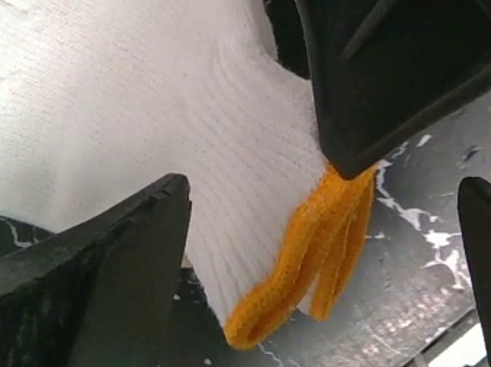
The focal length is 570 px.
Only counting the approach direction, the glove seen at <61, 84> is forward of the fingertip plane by 8cm.
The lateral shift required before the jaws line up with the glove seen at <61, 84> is 11cm left.
